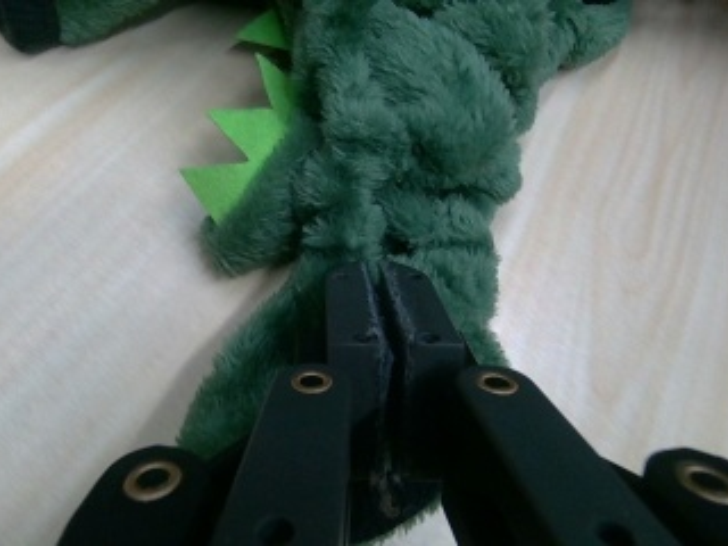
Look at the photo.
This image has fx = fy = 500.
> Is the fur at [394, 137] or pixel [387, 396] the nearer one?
Pixel [387, 396] is in front.
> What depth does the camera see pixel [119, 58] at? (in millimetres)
I'd say 133 mm.
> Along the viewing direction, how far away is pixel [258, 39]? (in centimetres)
Depth: 14.7 cm.
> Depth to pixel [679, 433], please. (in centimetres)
That's 13.7 cm.
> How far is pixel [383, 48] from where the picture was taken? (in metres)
I'd estimate 0.105 m.
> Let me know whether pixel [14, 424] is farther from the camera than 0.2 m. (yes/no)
no
